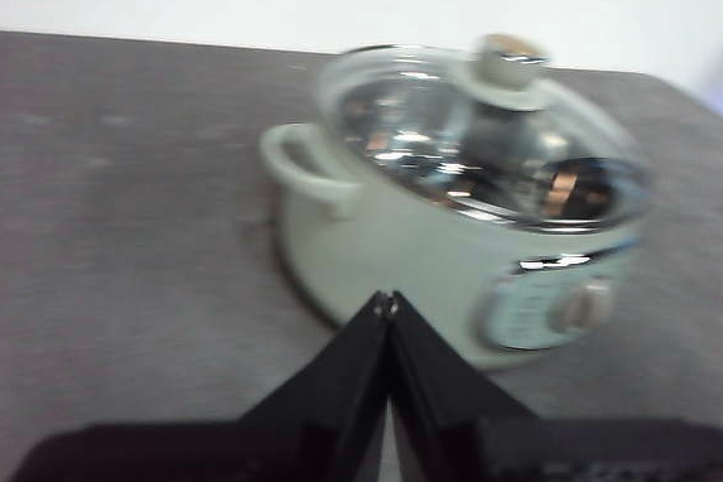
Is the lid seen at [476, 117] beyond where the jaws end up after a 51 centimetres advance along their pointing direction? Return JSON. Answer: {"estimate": false}
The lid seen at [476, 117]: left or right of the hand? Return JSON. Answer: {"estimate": "right"}
